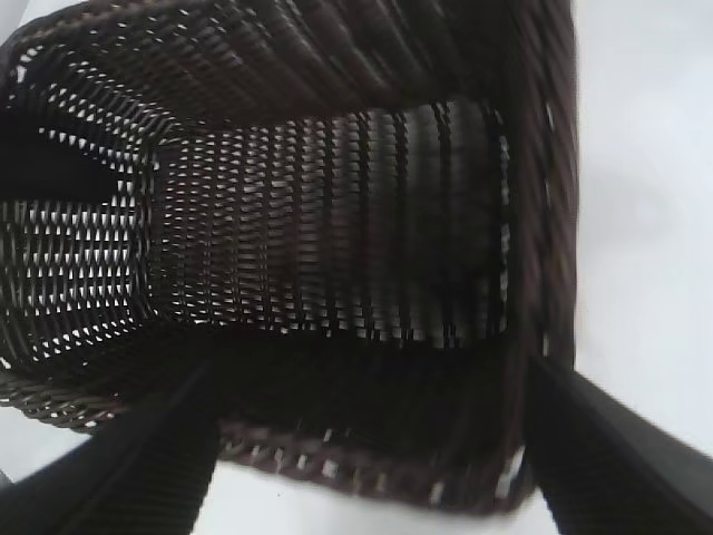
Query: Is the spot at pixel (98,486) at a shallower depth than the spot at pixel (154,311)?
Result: Yes
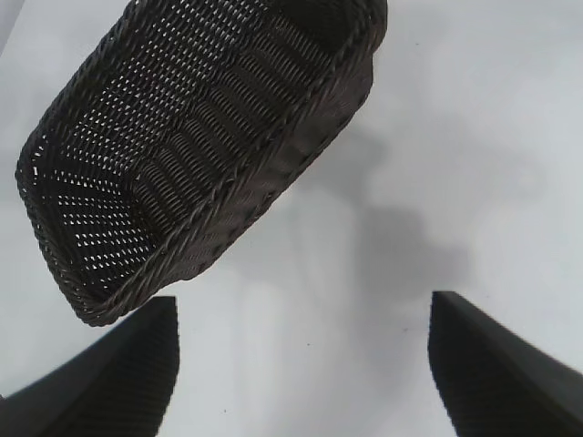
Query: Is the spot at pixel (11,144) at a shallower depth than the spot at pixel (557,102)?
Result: No
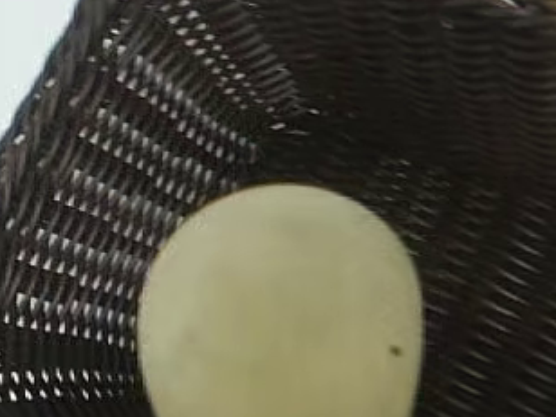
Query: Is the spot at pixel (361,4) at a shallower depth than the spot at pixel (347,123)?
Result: Yes
